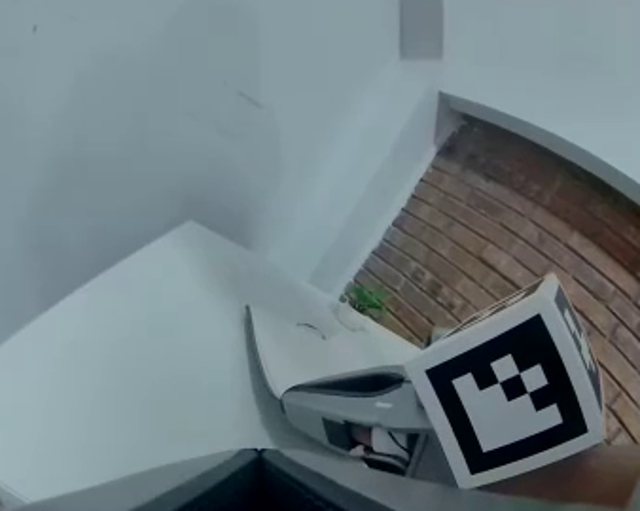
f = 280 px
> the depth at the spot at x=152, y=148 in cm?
55.3 cm
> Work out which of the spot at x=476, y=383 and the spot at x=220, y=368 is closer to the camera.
the spot at x=476, y=383
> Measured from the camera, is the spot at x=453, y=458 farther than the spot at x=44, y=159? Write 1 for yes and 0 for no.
0
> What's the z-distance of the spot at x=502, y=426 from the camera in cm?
9.5 cm
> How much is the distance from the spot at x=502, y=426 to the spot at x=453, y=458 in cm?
2.5 cm
